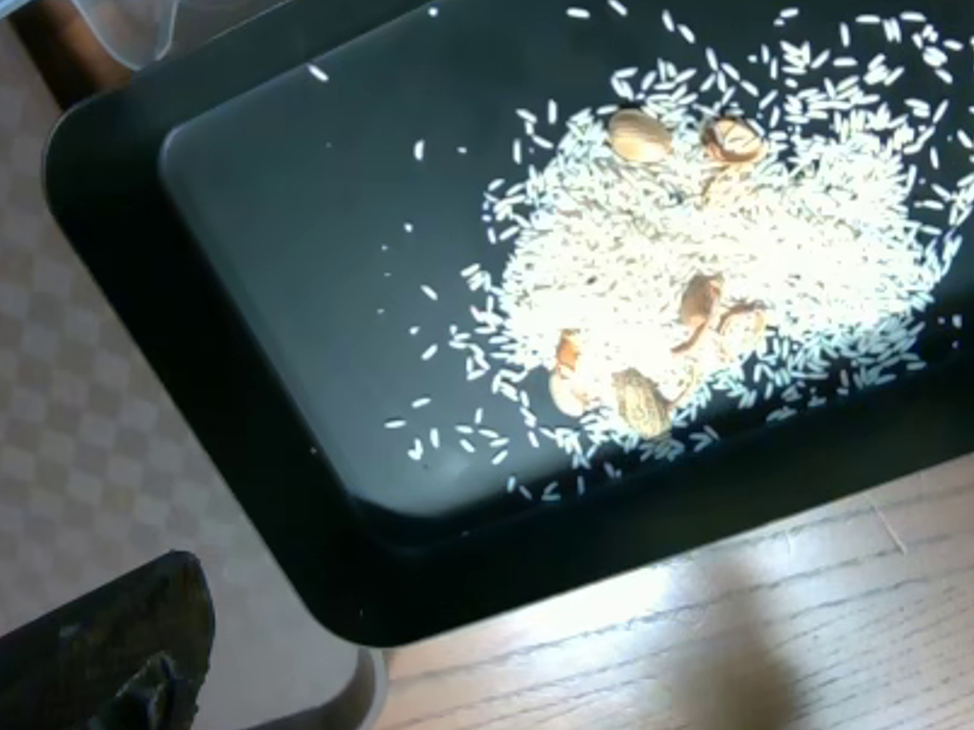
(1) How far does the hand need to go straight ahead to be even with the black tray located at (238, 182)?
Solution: 17.1 cm
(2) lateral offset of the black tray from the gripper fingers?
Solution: left by 11.1 cm
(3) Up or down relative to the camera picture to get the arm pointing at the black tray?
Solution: up
